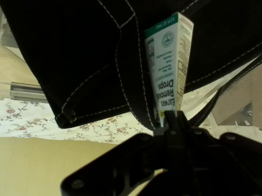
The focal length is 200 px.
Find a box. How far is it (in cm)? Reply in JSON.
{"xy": [168, 57], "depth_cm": 16.2}
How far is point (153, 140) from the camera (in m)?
0.12
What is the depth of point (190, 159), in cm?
9.4
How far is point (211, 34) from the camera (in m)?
0.21
